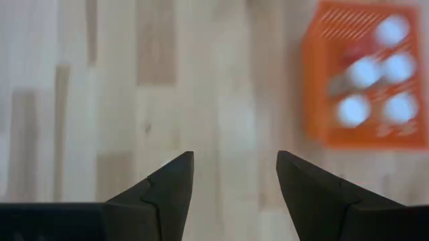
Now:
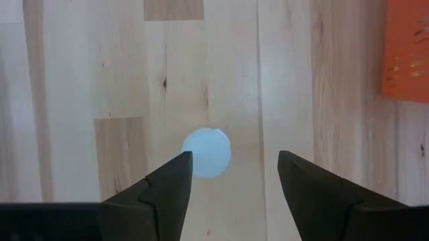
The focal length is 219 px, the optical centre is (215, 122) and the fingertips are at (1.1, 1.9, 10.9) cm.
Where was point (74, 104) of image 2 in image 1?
[82, 143]
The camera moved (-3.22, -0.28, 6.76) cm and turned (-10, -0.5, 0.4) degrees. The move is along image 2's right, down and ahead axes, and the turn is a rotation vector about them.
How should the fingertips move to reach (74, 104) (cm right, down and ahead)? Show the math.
In image 1: (82, 143)
Lens distortion: small
Without the rotation = (82, 143) rotated by (10, 0.5, -0.4) degrees = (85, 106)
Disparity in x = 85 - 74 = 11 px
Pixels from centre = 85 - 215 = -130 px
Depth = (focal length * move right - pixels from centre * move ahead) / disparity = (219 * (-3.22) - (-130) * 6.76) / 11 = (-705.18 - (-878.8)) / 11 = 173.62 / 11 = 15.8 cm
Right of the camera = (x - centre x) * depth / focal length = (74 - 215) * 15.8 / 219 = -10.2 cm
Down from the camera = (y - centre y) * depth / focal length = (104 - 122) * 15.8 / 219 = -1.3 cm
Offset = (right, down, depth) - fingertips = (-10.2, -1.3, 15.8) - (1.1, 1.9, 10.9) = (-11.3, -3.2, 4.9) cm
Is that point where the fingertips would close? no
